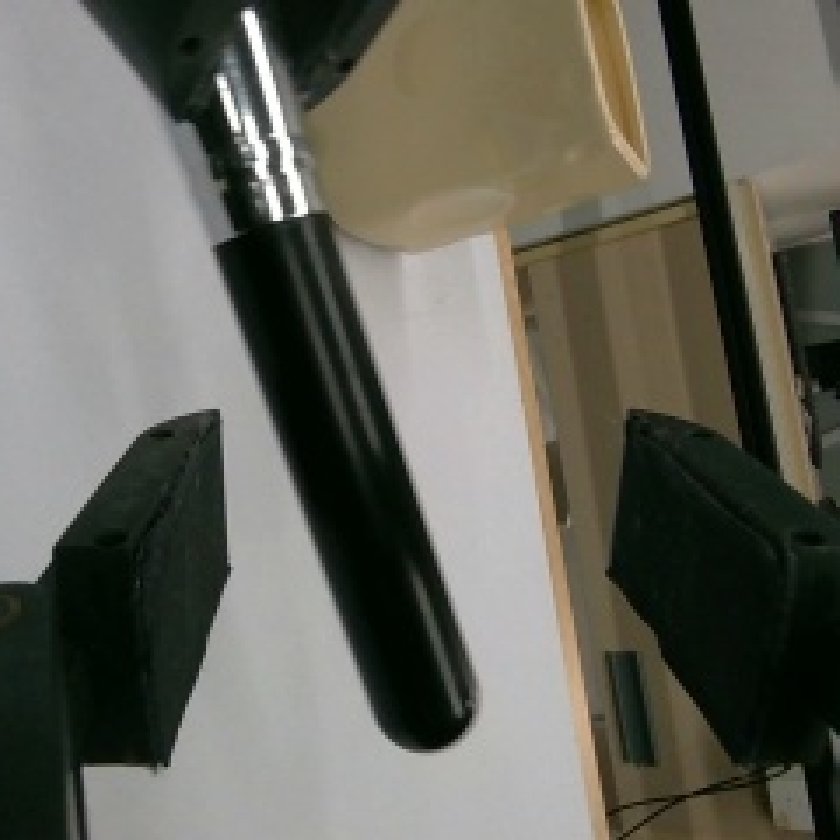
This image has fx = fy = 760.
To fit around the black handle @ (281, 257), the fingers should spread 0.014 metres.
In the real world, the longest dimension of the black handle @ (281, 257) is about 0.077 metres.
